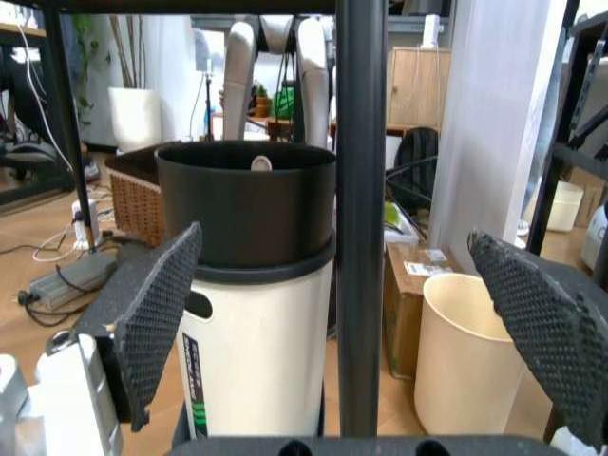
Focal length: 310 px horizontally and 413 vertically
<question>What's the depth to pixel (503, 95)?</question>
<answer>70.7 centimetres</answer>
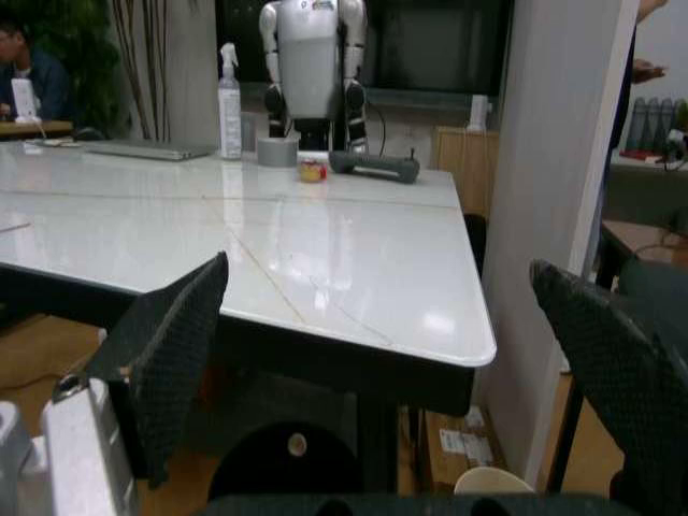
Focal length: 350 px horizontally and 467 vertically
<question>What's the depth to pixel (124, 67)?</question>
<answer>280.0 centimetres</answer>
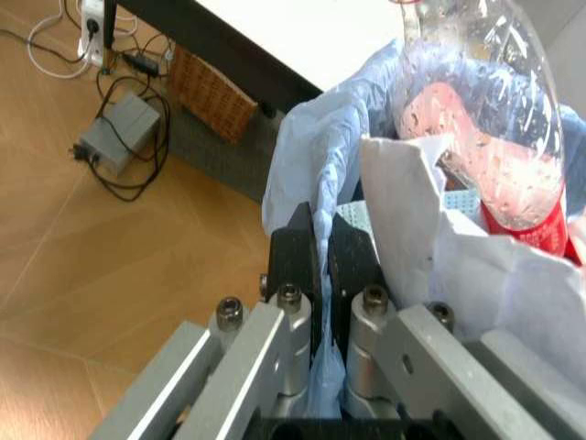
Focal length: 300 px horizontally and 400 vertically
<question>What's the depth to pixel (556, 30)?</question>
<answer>105.6 centimetres</answer>
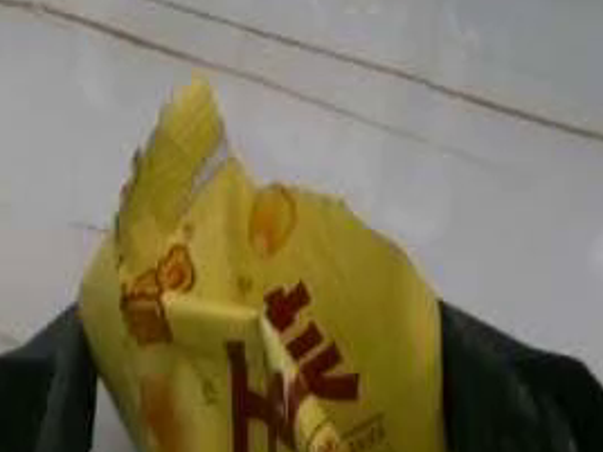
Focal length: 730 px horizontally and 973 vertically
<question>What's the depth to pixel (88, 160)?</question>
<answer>16.5 centimetres</answer>
